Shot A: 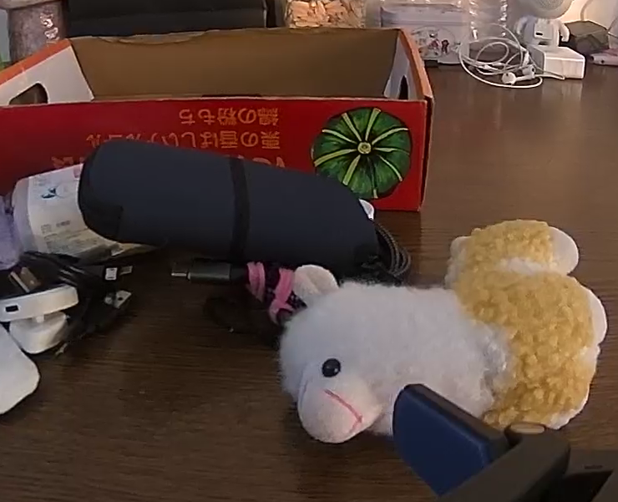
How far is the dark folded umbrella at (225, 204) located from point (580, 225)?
23.2 cm
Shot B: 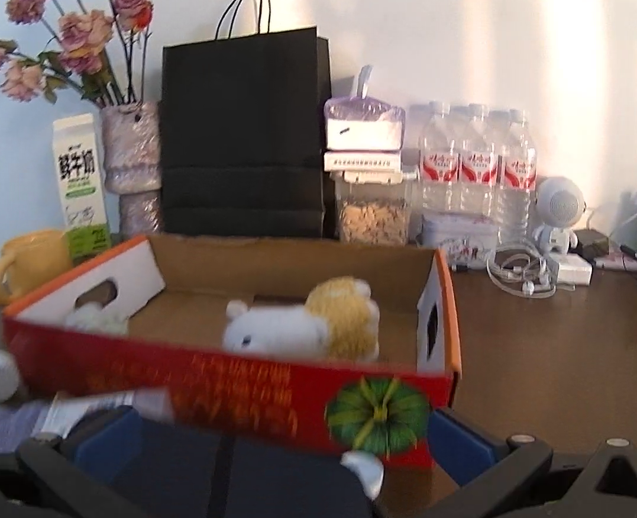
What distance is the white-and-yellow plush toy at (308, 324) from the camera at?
31.2 cm
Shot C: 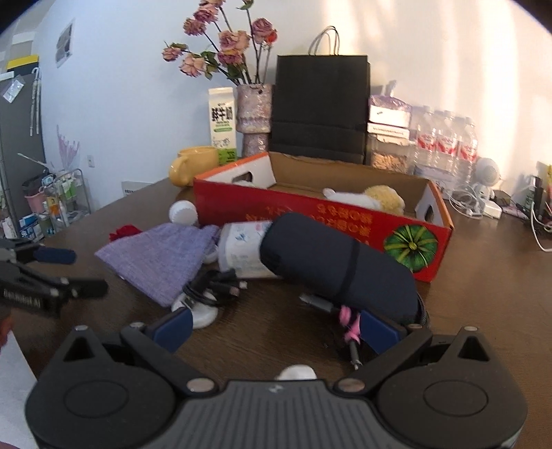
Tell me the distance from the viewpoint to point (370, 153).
58.8 cm
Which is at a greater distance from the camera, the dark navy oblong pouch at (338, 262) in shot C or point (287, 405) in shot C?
the dark navy oblong pouch at (338, 262) in shot C
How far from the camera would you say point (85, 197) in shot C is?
147.4 cm
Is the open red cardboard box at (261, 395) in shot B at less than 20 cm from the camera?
no
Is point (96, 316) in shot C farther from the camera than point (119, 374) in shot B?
no
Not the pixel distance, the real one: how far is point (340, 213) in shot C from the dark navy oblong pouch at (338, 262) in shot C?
8.9 cm
